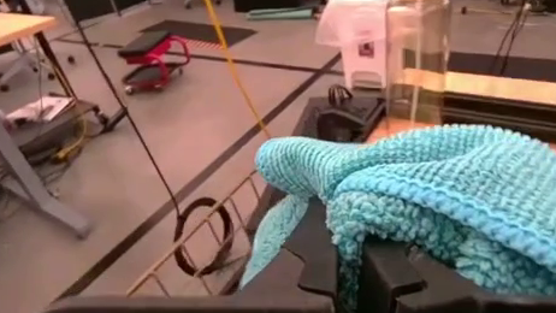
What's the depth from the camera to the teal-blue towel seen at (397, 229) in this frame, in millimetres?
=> ~75 mm
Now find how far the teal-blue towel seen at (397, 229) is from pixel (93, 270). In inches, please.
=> ~72.5 in
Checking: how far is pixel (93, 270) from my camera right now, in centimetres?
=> ~167.3 cm
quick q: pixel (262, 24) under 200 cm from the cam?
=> no
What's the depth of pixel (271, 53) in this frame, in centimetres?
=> ~328.4 cm
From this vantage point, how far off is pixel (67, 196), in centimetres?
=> ~214.6 cm
